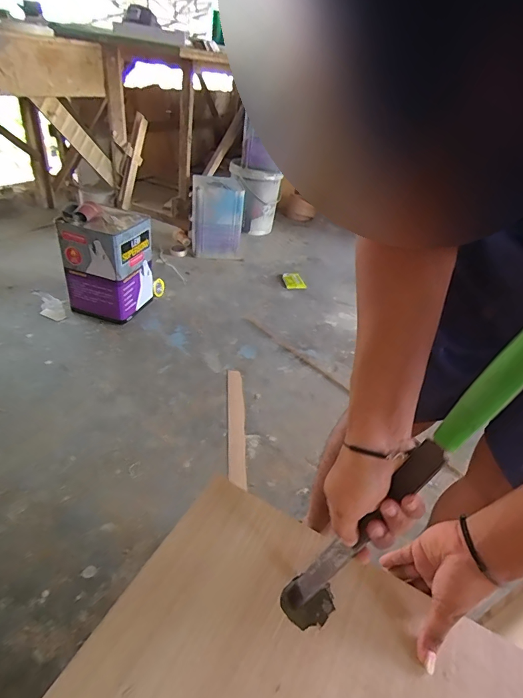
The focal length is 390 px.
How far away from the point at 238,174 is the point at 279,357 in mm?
1165

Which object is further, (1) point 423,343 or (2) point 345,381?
(2) point 345,381

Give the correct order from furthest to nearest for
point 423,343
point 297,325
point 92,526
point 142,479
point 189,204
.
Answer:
point 189,204 > point 297,325 > point 142,479 > point 92,526 > point 423,343

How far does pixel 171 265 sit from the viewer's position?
5.955 feet

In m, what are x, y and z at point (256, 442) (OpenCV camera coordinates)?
(-0.014, 0.254, 1.056)

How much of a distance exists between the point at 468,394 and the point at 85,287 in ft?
4.345

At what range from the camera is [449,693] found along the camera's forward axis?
35.6 cm

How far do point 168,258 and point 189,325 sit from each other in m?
0.570

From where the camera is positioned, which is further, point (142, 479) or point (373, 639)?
point (142, 479)

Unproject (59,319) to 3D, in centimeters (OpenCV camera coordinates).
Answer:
(-73.6, -10.8, 141.7)

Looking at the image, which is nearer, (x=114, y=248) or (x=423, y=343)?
(x=423, y=343)

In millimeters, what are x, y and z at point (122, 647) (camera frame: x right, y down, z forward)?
(-126, 271, 354)

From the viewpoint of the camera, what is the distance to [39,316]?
1.407m

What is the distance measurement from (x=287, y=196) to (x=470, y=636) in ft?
7.515

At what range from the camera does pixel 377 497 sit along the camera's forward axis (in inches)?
12.92

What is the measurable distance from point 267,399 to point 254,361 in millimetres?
167

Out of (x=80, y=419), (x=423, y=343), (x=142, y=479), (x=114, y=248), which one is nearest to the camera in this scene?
(x=423, y=343)

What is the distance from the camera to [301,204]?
2.381 meters

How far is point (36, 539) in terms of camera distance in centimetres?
79.1

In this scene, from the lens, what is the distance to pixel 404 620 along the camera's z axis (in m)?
0.402

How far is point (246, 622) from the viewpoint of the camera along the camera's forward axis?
0.381 meters

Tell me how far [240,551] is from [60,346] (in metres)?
1.097

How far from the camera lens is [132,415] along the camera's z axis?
3.541ft
